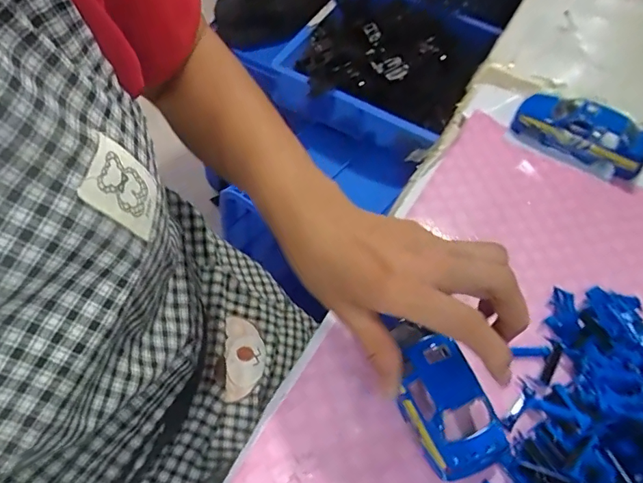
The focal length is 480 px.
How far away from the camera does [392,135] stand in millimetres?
835

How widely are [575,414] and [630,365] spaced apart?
0.221 ft

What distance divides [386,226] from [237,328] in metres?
0.271

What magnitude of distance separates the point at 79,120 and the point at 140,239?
6.5 cm

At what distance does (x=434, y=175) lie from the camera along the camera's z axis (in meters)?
0.457

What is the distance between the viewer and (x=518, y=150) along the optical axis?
0.489 meters

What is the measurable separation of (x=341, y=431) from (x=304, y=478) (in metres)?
0.038

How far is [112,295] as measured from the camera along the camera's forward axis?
24.9 cm

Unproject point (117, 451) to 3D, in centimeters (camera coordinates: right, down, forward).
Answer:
(-15.3, 15.8, 35.4)

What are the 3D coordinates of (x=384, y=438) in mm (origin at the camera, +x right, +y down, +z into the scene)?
(40, 128, 307)

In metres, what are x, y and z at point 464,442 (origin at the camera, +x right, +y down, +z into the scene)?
(0.085, 0.120, 0.283)

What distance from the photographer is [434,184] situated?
1.467 ft

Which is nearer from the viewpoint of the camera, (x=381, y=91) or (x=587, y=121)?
(x=587, y=121)

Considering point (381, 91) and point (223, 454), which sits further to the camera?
point (381, 91)

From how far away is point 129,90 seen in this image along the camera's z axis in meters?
0.278

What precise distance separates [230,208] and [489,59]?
0.439m

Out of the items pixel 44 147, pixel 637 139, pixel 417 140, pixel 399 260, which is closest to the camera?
pixel 44 147

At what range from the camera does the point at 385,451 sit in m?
0.303

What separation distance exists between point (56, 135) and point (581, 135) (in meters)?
0.469

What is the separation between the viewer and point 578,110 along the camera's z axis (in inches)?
19.09

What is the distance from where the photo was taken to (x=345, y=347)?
0.345 m

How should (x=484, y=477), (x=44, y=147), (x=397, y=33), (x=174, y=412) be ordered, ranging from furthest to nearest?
(x=397, y=33) > (x=174, y=412) > (x=484, y=477) > (x=44, y=147)

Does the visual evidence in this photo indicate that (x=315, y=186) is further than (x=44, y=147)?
Yes
